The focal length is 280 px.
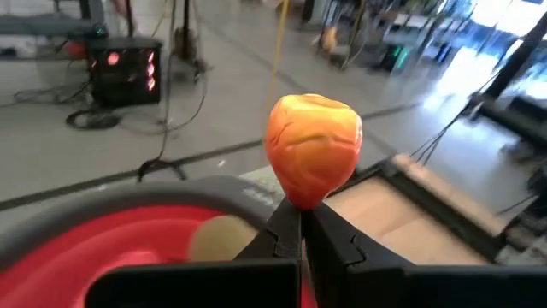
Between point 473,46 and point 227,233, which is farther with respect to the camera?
point 473,46

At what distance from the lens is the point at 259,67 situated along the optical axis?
361.7 centimetres

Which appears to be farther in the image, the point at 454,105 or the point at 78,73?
the point at 454,105

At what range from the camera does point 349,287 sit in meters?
0.057

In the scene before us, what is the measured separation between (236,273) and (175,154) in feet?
6.576

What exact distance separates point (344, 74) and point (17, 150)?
12.607 feet

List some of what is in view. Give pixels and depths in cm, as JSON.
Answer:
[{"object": "red bowl", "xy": [102, 241], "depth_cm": 18.6}, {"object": "orange fruit", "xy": [312, 147], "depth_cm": 8.1}]

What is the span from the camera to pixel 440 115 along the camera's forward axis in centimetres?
367.0

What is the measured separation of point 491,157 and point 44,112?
4134 millimetres

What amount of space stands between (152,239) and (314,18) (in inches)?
233.78

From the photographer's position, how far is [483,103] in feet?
3.175

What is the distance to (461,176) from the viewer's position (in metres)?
2.536

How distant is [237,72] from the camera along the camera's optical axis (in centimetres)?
332.2

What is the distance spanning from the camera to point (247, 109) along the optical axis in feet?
8.688

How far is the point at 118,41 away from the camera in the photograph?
2082 millimetres

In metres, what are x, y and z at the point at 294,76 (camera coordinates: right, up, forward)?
(0.247, 1.051, 3.628)

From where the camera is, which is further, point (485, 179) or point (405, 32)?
point (405, 32)

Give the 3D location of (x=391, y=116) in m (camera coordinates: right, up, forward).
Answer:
(1.378, 0.478, 3.295)
